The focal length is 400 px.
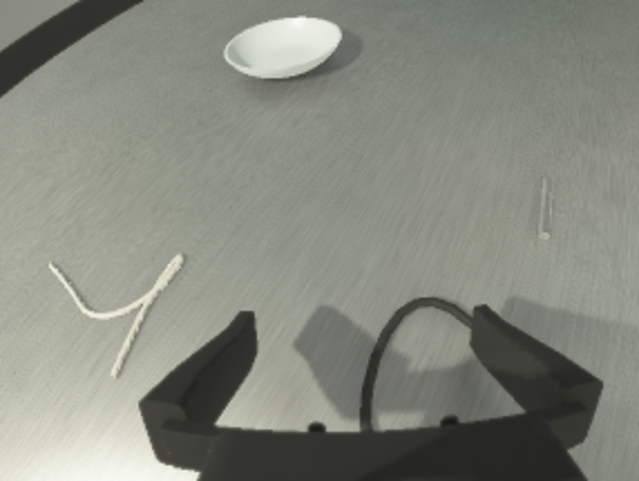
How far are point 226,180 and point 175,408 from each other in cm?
20.3

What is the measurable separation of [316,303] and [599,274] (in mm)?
167

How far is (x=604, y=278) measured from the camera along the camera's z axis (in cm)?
19.4

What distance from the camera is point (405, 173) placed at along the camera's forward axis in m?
0.27

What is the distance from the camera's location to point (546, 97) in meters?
0.30

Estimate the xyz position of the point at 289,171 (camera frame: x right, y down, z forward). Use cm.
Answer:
(-2.2, -4.9, 28.1)

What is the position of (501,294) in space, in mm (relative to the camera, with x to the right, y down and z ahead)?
(98, 32, 203)

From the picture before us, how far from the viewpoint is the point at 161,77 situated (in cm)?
39.8

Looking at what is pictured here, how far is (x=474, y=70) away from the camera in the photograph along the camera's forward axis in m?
0.33

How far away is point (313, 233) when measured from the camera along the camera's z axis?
0.24 meters

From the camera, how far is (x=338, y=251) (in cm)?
23.5

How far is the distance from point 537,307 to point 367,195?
0.13 metres

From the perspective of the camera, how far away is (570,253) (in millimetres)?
209
